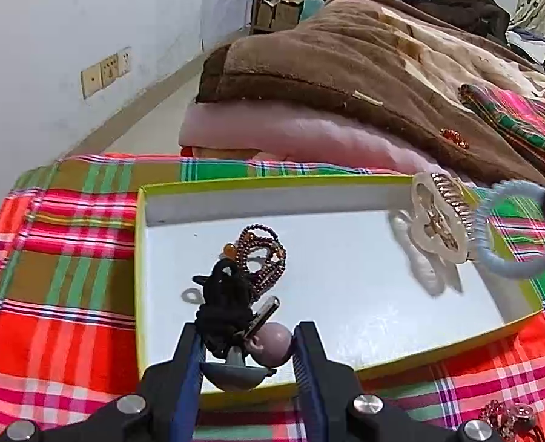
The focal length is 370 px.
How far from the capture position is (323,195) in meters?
0.293

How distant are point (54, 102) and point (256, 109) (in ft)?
2.353

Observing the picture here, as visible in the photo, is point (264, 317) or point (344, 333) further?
point (344, 333)

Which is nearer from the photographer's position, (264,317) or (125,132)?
(264,317)

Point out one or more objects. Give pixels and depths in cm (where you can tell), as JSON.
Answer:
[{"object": "brown beaded bracelet", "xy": [261, 248]}, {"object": "yellow-rimmed white tray", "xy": [312, 184], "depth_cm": 28.6}, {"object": "sparkly pink hair tie", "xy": [509, 421]}, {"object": "plaid cloth", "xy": [59, 292], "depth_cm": 20.8}, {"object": "mauve bead", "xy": [270, 344], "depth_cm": 10.8}, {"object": "pale blue coil hair tie", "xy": [503, 232]}]

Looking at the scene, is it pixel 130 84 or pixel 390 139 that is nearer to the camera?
pixel 390 139

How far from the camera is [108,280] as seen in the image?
0.734 ft

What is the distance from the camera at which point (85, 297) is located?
0.691ft

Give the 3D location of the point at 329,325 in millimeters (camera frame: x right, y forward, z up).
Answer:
(36, 226, -65)

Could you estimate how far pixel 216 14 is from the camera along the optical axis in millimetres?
1631

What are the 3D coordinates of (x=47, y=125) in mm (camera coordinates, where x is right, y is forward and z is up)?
(-605, 856, 268)

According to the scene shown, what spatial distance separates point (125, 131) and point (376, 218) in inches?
45.82

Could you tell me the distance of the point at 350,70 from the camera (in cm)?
49.7

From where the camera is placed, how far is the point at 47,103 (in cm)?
82.4

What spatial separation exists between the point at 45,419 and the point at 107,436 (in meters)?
0.134

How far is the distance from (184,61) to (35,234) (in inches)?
57.98

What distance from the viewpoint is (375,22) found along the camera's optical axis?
827 mm

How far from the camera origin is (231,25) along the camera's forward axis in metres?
1.846
